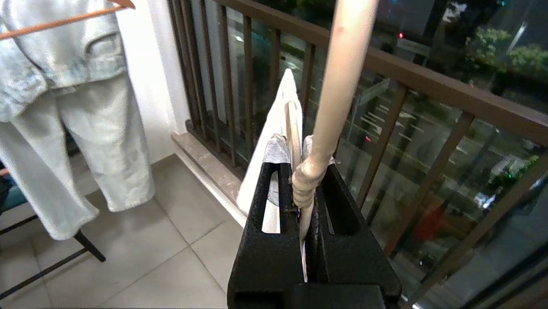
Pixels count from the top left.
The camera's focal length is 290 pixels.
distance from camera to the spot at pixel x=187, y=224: 1.51 meters
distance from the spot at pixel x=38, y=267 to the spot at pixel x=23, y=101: 1.05 meters
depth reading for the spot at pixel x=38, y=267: 1.35 meters
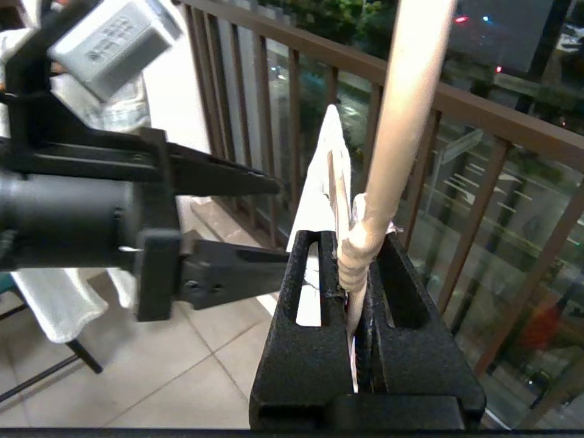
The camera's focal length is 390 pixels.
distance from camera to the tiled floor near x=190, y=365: 1.43 meters
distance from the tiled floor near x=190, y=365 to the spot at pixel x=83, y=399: 0.37 meters
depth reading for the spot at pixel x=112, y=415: 1.33 meters
